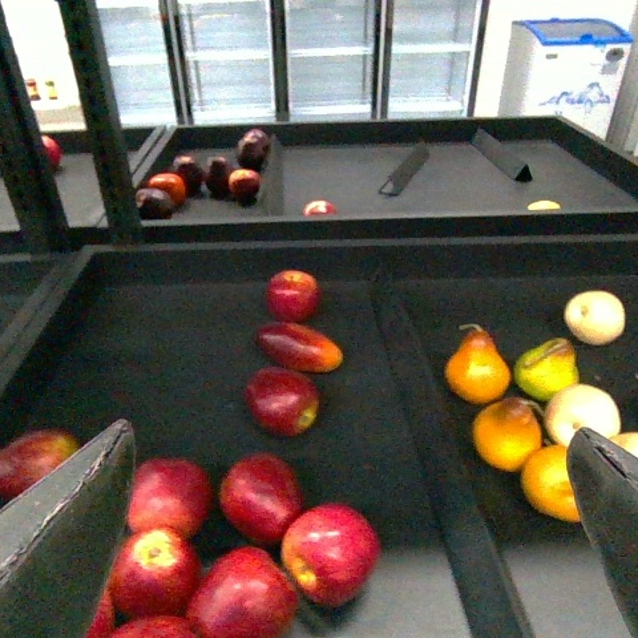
From the tips of the fingers, how far forward along the approach axis is the red apple at x=331, y=545, in inches? 8.7
